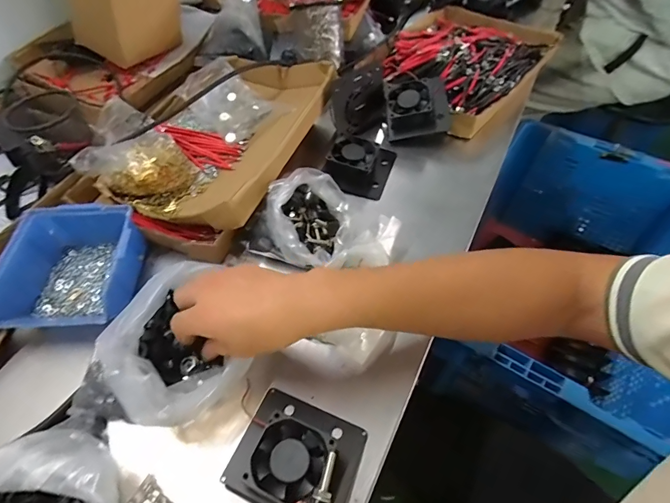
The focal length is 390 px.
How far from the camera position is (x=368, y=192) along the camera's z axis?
1.741 feet

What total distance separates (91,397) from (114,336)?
0.298ft

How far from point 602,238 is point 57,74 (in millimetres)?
1194

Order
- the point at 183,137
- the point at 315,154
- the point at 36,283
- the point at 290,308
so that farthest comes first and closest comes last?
1. the point at 315,154
2. the point at 183,137
3. the point at 36,283
4. the point at 290,308

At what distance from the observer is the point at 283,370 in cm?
38.6

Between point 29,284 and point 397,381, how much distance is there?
40.8cm

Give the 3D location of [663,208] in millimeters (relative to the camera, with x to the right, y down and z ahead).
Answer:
(665, -88, 842)

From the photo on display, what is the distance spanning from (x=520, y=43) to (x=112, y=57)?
0.71 metres

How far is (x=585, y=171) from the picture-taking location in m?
0.87

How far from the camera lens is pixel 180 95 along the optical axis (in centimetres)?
58.7

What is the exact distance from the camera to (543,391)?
1.821ft

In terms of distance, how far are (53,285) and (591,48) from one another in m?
1.29

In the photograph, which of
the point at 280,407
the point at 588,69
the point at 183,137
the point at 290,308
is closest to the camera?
the point at 290,308

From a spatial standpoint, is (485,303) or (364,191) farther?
(364,191)

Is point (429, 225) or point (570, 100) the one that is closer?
point (429, 225)

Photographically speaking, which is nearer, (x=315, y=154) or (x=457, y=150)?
(x=457, y=150)

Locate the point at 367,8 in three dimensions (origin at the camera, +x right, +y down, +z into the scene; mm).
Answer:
(65, -509, 832)

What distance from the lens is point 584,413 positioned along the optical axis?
535mm

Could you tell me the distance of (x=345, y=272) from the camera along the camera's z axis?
320 millimetres

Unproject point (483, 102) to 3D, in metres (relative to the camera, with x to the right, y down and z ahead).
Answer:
(0.213, -0.216, 0.586)

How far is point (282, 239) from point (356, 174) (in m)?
0.17

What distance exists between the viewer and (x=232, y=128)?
1.932 feet

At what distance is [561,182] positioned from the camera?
0.90 meters
